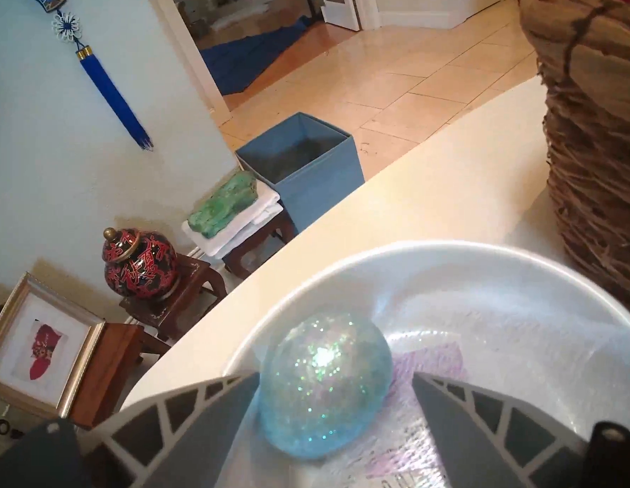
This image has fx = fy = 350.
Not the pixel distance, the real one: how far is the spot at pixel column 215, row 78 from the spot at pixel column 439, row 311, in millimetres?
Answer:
3751 mm
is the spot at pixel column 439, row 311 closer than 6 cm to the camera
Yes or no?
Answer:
no
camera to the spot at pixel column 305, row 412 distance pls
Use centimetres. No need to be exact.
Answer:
10 cm
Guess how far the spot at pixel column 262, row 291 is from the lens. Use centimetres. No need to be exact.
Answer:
20 cm
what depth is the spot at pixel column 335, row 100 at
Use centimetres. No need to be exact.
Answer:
221 cm
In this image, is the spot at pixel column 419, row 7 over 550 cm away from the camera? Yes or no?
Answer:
no
